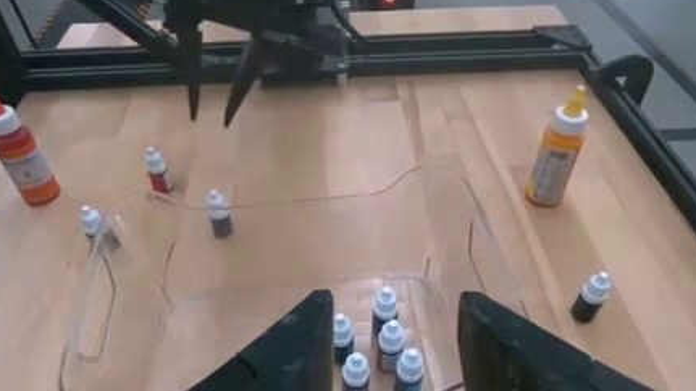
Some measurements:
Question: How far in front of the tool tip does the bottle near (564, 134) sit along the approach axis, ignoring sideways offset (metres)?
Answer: 0.363

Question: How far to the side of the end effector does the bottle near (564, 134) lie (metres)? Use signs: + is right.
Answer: 0.179

